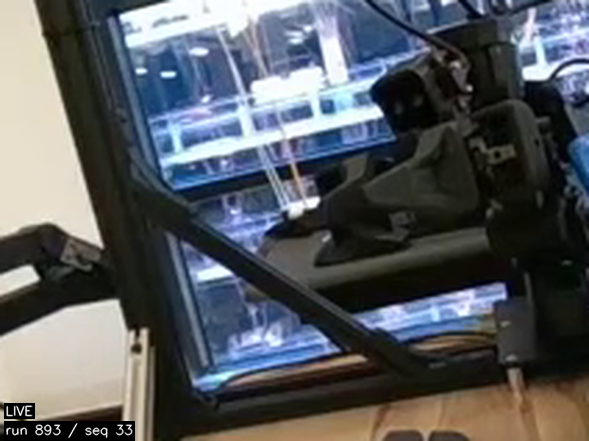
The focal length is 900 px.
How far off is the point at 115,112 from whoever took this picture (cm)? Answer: Seen from the camera, the point at 115,112 lies at a depth of 78 cm.
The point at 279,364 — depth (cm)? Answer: From where the picture was taken, the point at 279,364 is about 89 cm away.
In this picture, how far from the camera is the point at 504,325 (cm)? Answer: The z-distance from the camera to the point at 504,325 is 81 cm.
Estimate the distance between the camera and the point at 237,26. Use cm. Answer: Seen from the camera, the point at 237,26 lies at a depth of 327 cm.
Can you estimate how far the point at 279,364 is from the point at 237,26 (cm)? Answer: Going straight from the point at 237,26 to the point at 279,364 covers 252 cm.
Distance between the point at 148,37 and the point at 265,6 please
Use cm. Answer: Straight-line distance, the point at 148,37 to the point at 265,6: 44 cm.
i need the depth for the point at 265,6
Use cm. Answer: Along the camera's viewing axis, the point at 265,6 is 323 cm out.
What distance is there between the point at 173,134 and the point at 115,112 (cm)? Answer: Going straight from the point at 173,134 to the point at 115,112 covers 264 cm.
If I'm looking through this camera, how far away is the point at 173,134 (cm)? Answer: From the viewpoint of this photo, the point at 173,134 is 340 cm away.
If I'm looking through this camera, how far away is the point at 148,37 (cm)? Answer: The distance between the lens and the point at 148,37 is 334 cm.
